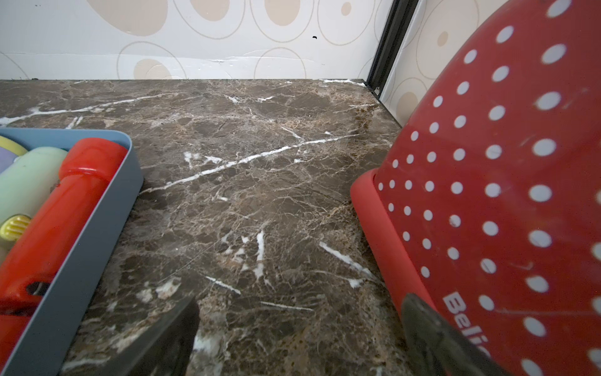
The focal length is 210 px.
Prompt: Depth estimate for point (409, 345), please. Give it in millimetres.
Response: Approx. 91 mm.

Prompt: Depth estimate for point (403, 274), please. Give it in millimetres.
Response: Approx. 145 mm.

Prompt: Depth estimate for point (323, 248), please. Give it in millimetres.
Response: Approx. 190 mm.

Prompt: Depth estimate for point (508, 300), please. Give it in millimetres.
Response: Approx. 94 mm.

